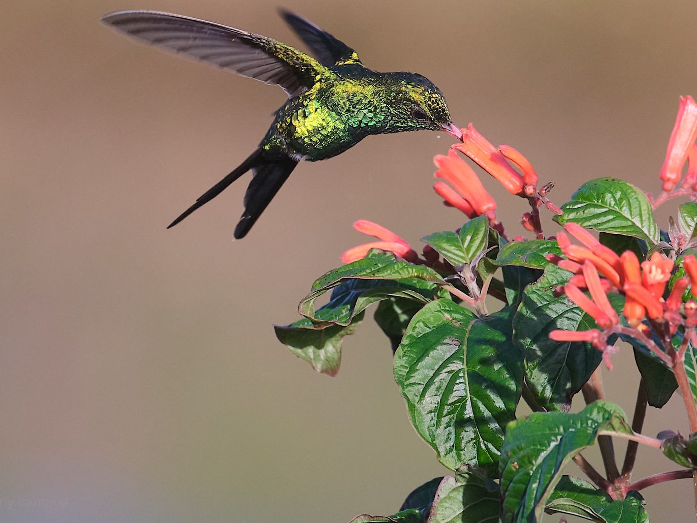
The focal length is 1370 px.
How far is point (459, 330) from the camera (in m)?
0.398
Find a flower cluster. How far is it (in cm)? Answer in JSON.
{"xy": [656, 271], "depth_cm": 36.1}
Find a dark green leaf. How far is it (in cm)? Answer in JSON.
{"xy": [460, 381], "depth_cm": 38.8}
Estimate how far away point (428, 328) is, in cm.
39.9
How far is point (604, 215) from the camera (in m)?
0.404
